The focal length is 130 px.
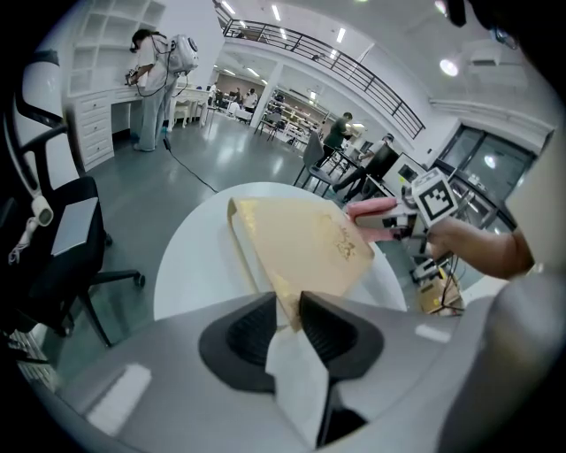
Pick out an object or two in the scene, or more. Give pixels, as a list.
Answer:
- black chair [72, 269]

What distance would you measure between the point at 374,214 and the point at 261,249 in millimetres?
236

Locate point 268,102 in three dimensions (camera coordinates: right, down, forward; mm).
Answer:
(-624, -4100, 3461)

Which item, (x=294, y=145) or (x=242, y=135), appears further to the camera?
(x=294, y=145)

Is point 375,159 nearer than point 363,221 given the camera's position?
No

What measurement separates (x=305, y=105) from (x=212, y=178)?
4.855 meters

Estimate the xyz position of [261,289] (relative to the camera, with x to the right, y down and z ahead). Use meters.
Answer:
(-0.034, 0.083, 0.162)

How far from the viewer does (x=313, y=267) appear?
155mm

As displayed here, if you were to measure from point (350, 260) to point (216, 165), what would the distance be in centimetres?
187.3

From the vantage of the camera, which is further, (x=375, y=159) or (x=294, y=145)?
(x=294, y=145)

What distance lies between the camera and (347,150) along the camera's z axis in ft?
8.730

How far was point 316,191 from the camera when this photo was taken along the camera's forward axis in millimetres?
2323

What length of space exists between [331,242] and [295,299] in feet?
0.343

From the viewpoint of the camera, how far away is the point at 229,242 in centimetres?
19.3

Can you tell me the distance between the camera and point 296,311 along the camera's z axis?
0.121 meters

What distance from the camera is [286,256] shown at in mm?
151

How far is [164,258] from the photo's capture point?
5.12 inches

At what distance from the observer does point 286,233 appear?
6.81 inches
